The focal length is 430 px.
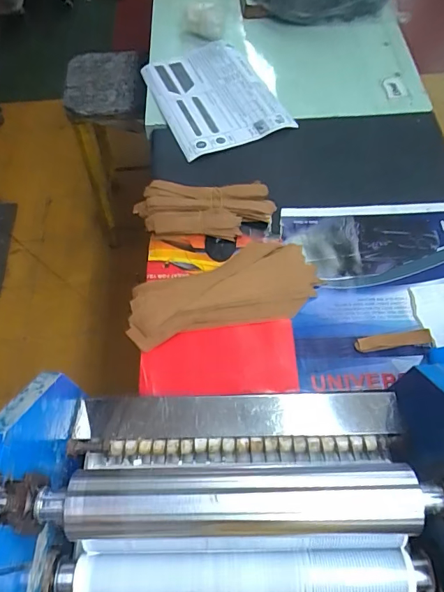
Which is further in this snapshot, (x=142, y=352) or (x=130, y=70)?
(x=130, y=70)

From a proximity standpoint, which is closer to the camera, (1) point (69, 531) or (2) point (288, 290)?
(1) point (69, 531)

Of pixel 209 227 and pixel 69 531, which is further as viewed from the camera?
pixel 209 227

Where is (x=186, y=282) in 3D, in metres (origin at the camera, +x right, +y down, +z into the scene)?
(-0.049, -0.019, 0.602)

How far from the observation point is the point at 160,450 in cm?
41.2

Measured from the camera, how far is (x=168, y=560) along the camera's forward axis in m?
0.365

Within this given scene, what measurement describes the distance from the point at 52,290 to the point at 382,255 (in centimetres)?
123.0

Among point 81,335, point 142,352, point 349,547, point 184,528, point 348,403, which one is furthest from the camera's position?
point 81,335

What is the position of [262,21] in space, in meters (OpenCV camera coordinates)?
(0.089, -0.597, 0.933)

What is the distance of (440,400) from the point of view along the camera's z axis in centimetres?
43.3

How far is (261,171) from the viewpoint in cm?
84.5

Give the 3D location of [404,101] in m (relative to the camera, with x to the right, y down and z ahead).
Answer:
(0.337, -0.359, 0.793)

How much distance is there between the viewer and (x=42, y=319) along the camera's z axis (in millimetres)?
1490

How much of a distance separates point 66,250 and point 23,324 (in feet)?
1.021

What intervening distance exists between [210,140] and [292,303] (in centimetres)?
33.8

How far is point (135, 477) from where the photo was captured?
1.094ft

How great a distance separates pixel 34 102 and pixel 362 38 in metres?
1.429

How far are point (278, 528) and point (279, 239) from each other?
0.413 metres

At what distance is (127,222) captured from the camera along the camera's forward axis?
4.790 feet

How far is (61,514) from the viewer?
1.083ft

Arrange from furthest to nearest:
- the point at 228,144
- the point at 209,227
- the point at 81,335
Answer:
the point at 81,335 > the point at 228,144 > the point at 209,227

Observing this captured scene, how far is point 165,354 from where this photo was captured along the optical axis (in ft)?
1.881

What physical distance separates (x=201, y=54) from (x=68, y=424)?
832 mm
